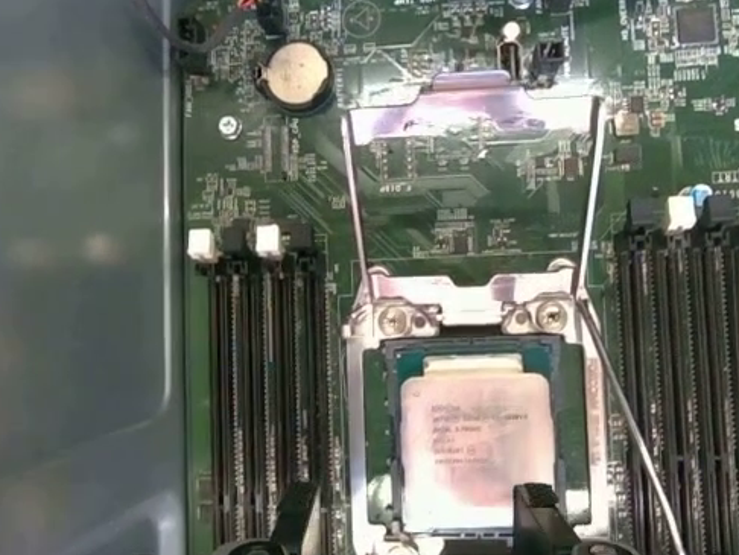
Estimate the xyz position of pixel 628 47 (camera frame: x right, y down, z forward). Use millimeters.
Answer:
(79, -70, 181)

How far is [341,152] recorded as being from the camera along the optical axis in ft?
0.627

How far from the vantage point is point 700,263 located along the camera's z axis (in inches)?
6.68

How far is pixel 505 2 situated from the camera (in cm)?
18.6

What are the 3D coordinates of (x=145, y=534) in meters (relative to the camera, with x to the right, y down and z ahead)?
(-0.064, 0.073, 0.174)

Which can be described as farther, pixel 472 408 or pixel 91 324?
pixel 472 408

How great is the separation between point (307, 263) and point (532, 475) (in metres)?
0.088

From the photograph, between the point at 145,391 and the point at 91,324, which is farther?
the point at 145,391

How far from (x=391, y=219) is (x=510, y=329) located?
1.93 inches

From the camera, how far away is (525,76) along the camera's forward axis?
18.1 cm

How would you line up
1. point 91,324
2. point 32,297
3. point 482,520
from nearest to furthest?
point 32,297 < point 91,324 < point 482,520

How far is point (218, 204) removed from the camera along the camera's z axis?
0.195 metres

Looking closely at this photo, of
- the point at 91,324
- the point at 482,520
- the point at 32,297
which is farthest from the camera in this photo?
the point at 482,520

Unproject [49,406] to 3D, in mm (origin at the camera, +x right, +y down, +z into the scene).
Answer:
(-70, 28, 134)

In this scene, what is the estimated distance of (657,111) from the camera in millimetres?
177

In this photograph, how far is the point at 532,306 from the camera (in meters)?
0.171

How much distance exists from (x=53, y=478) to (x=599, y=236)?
15.6 cm

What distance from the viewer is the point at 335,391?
0.610 ft

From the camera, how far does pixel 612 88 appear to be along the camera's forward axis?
181 millimetres

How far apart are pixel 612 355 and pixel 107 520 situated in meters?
0.145

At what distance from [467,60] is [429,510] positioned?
0.136m

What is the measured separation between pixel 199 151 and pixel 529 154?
0.105 meters

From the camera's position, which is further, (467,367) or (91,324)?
(467,367)
